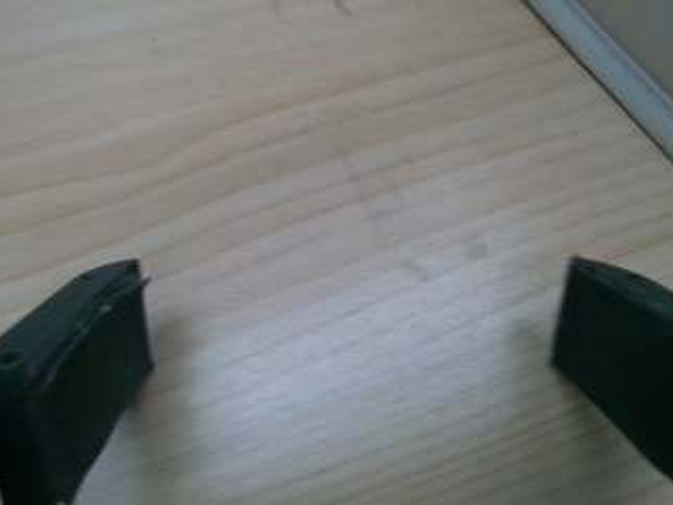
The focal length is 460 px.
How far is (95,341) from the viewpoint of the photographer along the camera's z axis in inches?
2.62

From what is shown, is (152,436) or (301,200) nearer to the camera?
(152,436)

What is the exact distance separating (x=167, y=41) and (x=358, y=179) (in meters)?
0.08

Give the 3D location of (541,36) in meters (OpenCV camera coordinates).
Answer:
(0.067, -0.070, 0.154)

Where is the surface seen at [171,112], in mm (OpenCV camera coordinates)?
(-49, -42, 133)

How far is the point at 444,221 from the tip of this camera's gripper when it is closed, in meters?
0.03

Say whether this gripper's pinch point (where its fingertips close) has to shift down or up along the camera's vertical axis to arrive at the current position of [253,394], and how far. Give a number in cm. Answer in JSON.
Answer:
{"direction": "down", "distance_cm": 2.3}

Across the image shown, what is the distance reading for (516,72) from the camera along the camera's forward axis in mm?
145

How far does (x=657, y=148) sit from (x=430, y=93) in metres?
0.06

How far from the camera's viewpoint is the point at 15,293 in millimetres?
104

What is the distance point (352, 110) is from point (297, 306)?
0.208 ft

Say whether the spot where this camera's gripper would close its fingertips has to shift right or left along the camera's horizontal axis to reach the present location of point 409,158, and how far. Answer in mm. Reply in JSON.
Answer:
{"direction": "right", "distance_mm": 19}

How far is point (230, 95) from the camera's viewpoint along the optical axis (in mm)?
137

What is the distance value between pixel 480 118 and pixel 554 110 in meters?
0.02

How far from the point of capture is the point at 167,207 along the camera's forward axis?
117mm

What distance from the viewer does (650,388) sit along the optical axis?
7.1cm

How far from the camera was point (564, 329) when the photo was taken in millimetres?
89

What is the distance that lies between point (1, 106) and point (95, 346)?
0.360 ft

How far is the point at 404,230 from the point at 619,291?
0.05 meters

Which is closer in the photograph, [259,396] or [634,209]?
[259,396]

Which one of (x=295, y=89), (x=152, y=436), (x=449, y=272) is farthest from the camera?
(x=295, y=89)

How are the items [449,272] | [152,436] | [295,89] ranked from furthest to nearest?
[295,89] → [449,272] → [152,436]

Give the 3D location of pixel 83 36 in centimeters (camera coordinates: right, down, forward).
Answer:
(-8.6, -7.3, 14.7)

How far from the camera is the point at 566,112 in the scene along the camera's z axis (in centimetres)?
13.8

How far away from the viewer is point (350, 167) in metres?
0.13

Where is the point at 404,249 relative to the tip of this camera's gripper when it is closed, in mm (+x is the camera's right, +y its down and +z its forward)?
(16, -8, 0)

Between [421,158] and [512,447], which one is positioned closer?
[512,447]
